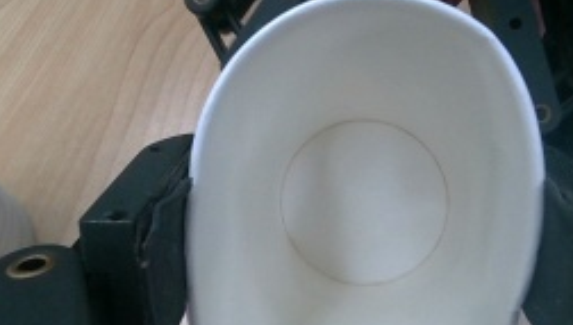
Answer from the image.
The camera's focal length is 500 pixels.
- Quick one: depth of the surface at (555, 180)?
- 8.3 centimeters
- Is the surface at (519, 78) less than 20 centimeters from the camera? Answer yes or no.
- yes
- Let me know the depth of the surface at (299, 269).
- 13.1 centimeters
- Does the surface at (185, 121) appear closer to the camera than the surface at (501, 139) in this picture? Answer yes or no.
- no
- Which is the more faraway one, the surface at (183, 92) or the surface at (421, 128)?
- the surface at (183, 92)
